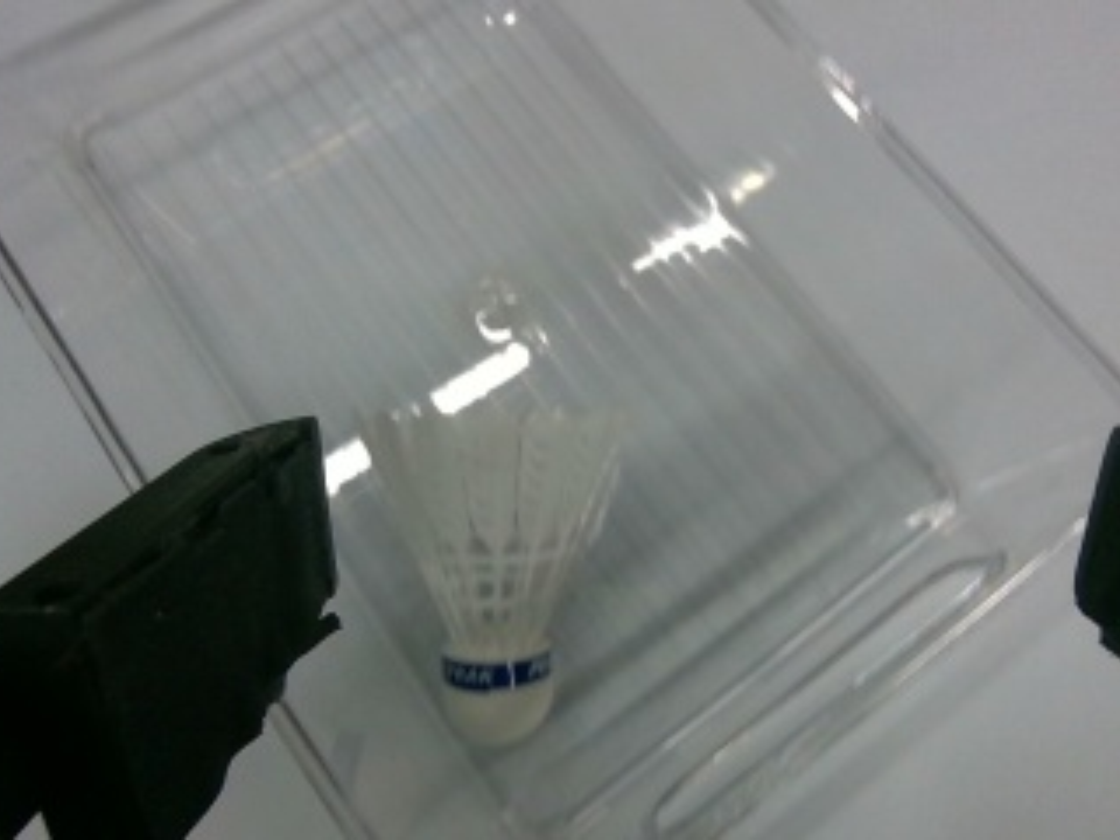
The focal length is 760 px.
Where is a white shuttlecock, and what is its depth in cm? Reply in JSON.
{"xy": [495, 477], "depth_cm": 20.5}
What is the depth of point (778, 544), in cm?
20.9
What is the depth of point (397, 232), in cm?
22.9
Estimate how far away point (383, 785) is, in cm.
19.1
